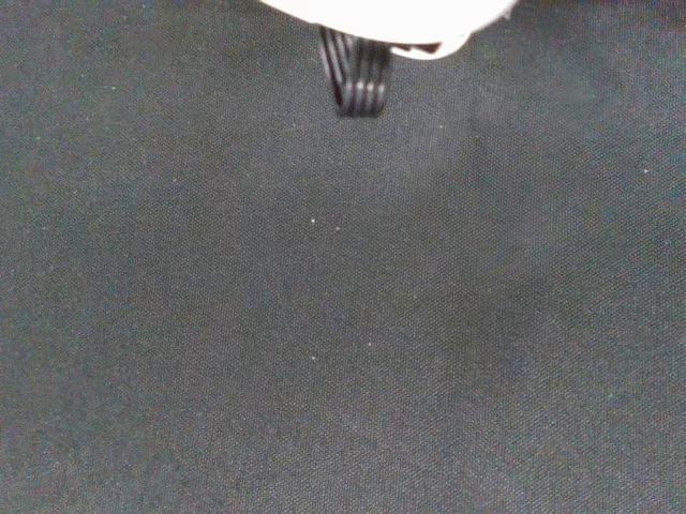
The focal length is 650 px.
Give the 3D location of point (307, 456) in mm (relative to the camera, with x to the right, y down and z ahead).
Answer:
(-10, 53, 175)

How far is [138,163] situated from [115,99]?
22mm

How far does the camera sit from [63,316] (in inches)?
7.37

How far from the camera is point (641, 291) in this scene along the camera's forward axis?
0.177 metres

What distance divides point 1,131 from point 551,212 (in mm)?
163

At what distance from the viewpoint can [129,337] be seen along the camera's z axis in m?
0.184

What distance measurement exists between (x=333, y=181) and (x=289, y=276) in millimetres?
30

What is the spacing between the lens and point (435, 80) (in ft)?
0.631

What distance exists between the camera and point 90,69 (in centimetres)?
20.1

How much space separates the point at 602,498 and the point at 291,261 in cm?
10.2

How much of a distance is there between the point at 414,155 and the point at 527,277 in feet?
0.154

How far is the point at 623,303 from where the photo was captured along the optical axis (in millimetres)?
177

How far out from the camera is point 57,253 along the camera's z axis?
191mm

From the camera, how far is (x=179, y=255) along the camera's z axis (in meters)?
0.188

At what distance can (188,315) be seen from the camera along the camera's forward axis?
0.184m

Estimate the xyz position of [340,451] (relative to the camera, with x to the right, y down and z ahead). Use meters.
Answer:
(-0.002, 0.052, 0.175)

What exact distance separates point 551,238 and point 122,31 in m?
0.142

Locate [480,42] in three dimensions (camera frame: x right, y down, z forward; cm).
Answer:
(3.9, -6.3, 19.3)
